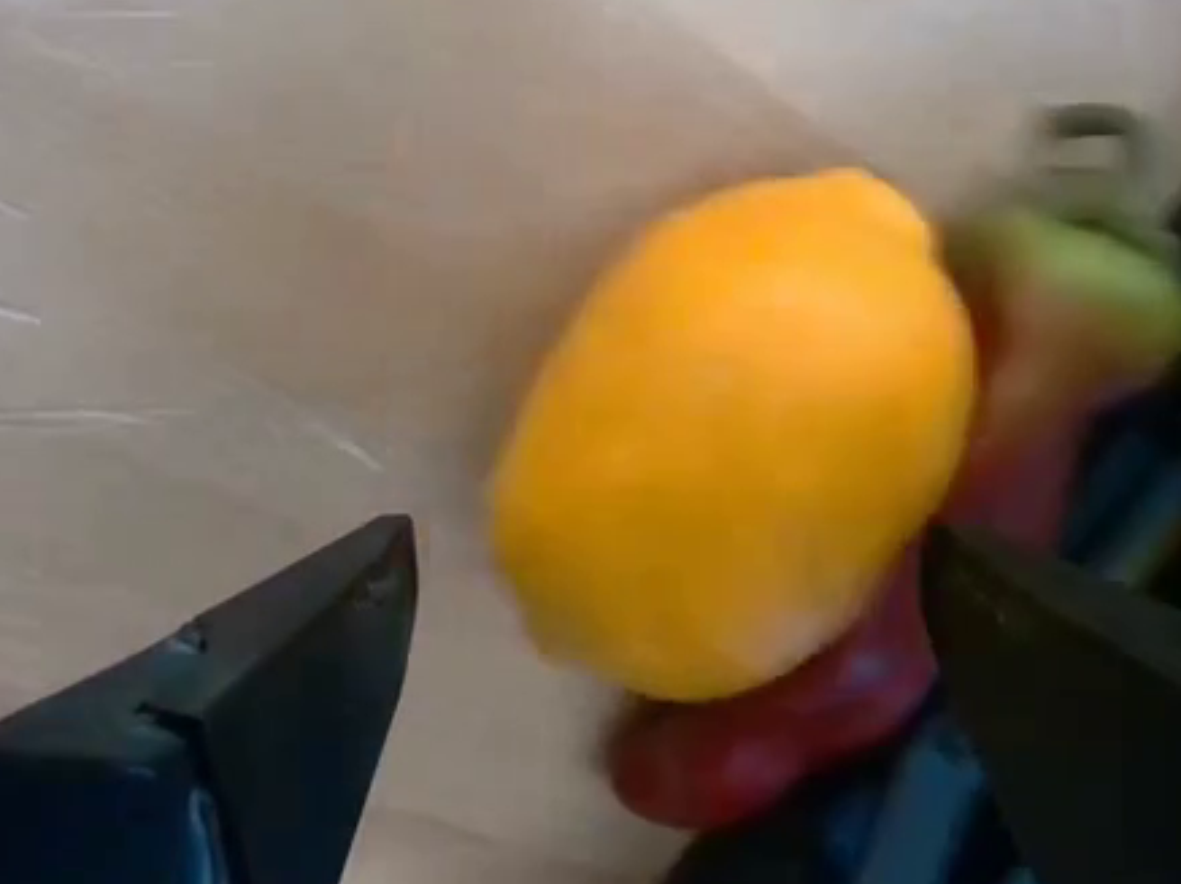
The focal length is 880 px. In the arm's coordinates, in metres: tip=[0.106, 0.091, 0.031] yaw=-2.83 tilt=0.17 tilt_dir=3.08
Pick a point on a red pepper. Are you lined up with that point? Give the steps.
Red pepper: at (822, 704)
Going straight down, the gripper lands at: (692, 559)
Offset right in the picture ~ 0.021 m
Offset up in the picture ~ -0.029 m
Picture right, in the arm's axes = (cos(yaw), sin(yaw)) = (cos(-2.83), sin(-2.83)) = (-0.952, -0.307)
Picture up, in the arm's axes = (-sin(yaw), cos(yaw)) = (0.307, -0.952)
Move = offset right * picture right + offset up * picture up = 0.021 * (-0.952, -0.307) + (-0.029) * (0.307, -0.952) = (-0.029, 0.021) m
New position = tip + move = (0.106, 0.091) + (-0.029, 0.021) = (0.077, 0.112) m
Distance to move = sqrt((-0.029)**2 + 0.021**2) = 0.036 m
Lined up (within 0.02 m)? 0.036 >= 0.02, so no
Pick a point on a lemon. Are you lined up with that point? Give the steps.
Lemon: at (733, 428)
Going straight down, the gripper lands at: (692, 559)
Offset right in the picture ~ 0.002 m
Offset up in the picture ~ 0.019 m
Picture right, in the arm's axes = (cos(yaw), sin(yaw)) = (cos(-2.83), sin(-2.83)) = (-0.952, -0.307)
Picture up, in the arm's axes = (-sin(yaw), cos(yaw)) = (0.307, -0.952)
Move = offset right * picture right + offset up * picture up = 0.002 * (-0.952, -0.307) + 0.019 * (0.307, -0.952) = (0.004, -0.019) m
New position = tip + move = (0.106, 0.091) + (0.004, -0.019) = (0.110, 0.072) m
Distance to move = sqrt(0.004**2 + (-0.019)**2) = 0.019 m
Lined up (within 0.02 m)? 0.019 < 0.02, so yes
